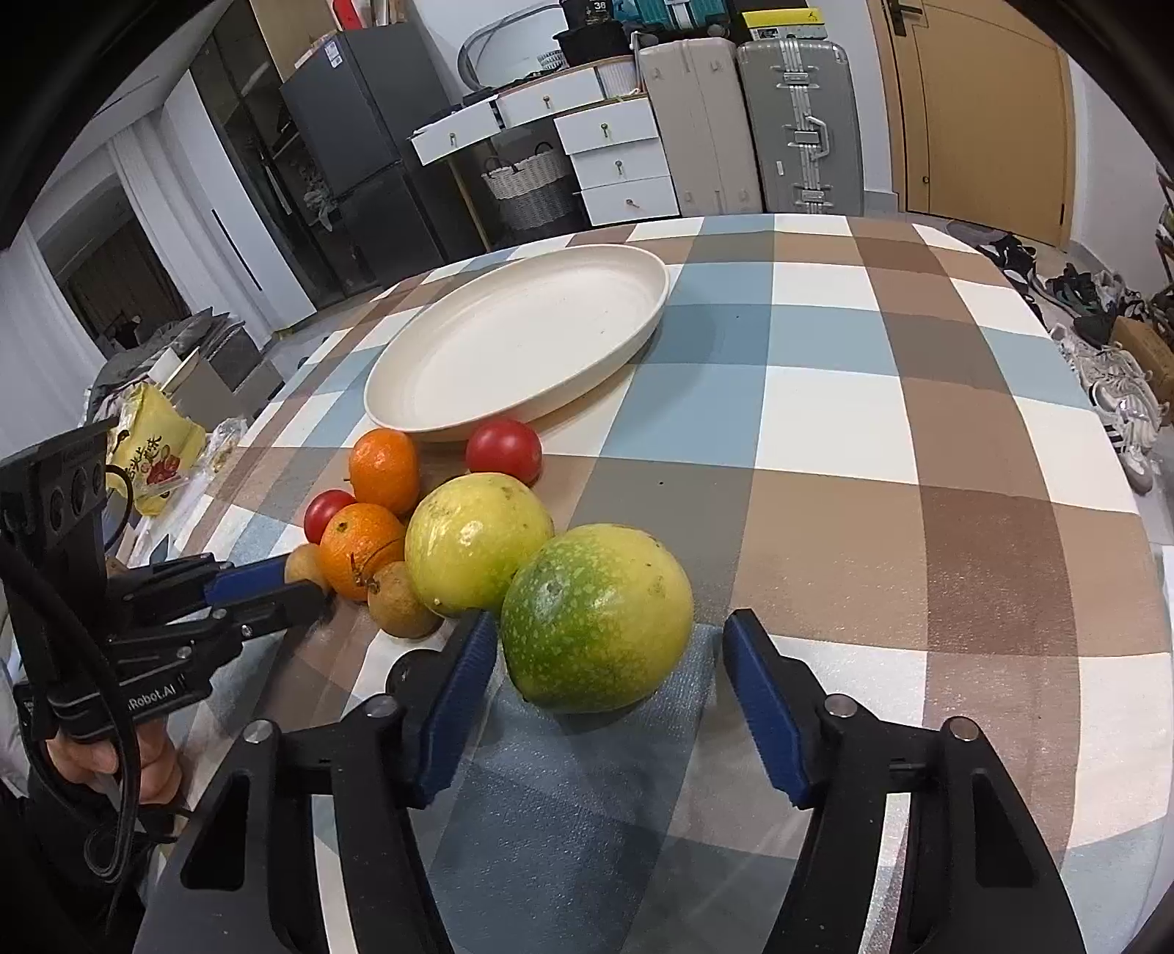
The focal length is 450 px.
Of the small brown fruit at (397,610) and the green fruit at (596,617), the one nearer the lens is the green fruit.
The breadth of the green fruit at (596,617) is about 45mm.
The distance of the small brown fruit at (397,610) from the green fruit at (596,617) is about 86mm.
